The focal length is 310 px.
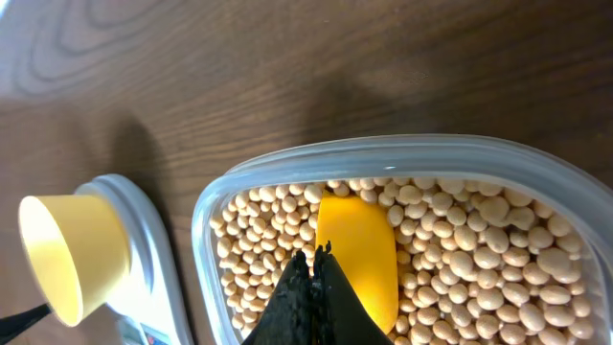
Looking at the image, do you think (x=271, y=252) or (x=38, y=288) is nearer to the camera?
(x=271, y=252)

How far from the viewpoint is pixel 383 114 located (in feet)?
0.532

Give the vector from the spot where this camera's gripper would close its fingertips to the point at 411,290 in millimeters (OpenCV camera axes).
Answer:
(39, 9, 18)

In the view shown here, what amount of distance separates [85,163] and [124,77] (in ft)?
0.525

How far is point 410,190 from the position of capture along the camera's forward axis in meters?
0.105

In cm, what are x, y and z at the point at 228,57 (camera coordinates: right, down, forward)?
(-5.2, -7.9, 21.6)

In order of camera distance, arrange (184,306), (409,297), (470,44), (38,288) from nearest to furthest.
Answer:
(409,297), (470,44), (184,306), (38,288)

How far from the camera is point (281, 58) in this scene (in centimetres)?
19.2

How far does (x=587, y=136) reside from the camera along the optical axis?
0.118 metres

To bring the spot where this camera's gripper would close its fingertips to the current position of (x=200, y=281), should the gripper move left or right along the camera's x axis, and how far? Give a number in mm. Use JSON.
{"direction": "left", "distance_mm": 51}

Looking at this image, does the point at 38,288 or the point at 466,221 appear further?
the point at 38,288

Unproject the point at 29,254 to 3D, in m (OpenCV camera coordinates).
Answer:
(-0.280, 0.086, 0.314)

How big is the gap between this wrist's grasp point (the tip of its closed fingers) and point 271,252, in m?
0.058

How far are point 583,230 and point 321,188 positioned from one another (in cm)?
7.9

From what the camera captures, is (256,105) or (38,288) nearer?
(256,105)

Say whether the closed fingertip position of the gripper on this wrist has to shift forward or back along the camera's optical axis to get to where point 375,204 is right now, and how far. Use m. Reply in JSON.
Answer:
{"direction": "forward", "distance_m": 0.021}

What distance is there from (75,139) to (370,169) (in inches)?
17.20

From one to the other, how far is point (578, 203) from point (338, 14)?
13.9cm

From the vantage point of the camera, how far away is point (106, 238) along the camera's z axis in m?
0.271

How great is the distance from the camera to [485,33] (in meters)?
0.130

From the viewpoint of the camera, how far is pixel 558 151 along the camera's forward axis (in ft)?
0.406

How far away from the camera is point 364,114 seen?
168mm

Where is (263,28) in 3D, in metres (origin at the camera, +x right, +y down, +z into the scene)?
(-0.025, -0.089, 0.194)

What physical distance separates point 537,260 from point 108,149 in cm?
39.0

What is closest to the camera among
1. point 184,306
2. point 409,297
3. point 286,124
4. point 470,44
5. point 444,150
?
point 444,150

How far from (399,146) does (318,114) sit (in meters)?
0.097

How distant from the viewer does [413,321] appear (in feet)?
0.371
